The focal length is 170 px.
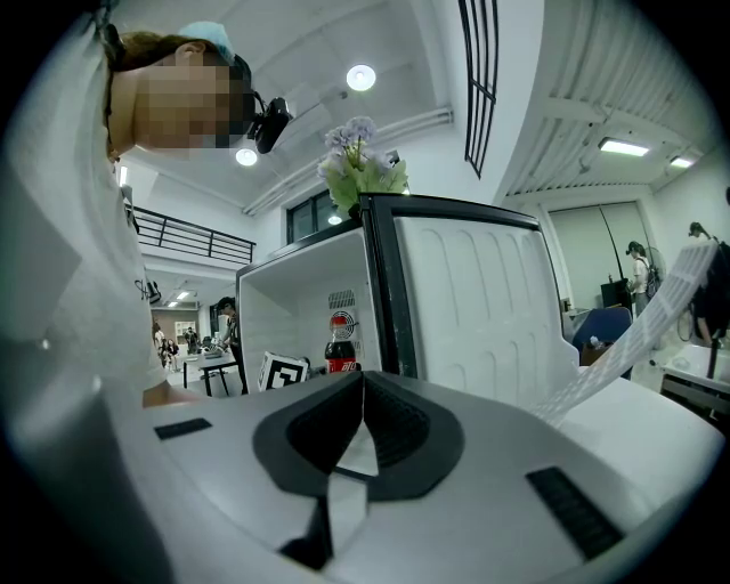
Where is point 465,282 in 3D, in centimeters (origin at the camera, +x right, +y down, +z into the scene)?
(13.8, -0.6, 21.8)

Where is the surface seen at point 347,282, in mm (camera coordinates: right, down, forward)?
(-54, -13, 496)

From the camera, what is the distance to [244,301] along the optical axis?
398 mm

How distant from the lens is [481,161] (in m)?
2.16

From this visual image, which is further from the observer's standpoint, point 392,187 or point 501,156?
point 501,156

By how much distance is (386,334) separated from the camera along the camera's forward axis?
0.593 ft

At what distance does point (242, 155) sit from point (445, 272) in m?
5.17

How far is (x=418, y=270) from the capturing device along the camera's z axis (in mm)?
192

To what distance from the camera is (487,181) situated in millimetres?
2136

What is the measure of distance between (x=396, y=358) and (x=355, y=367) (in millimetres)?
188

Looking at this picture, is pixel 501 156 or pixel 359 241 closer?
pixel 359 241

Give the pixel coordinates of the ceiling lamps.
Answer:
[361, 79]

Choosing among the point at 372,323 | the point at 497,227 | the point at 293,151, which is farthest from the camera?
the point at 293,151

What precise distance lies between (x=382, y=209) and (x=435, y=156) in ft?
13.31

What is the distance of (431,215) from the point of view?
222mm

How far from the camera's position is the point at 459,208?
23.0 cm

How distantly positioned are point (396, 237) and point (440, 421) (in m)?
0.18

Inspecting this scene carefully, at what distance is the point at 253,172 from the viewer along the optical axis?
3857 millimetres
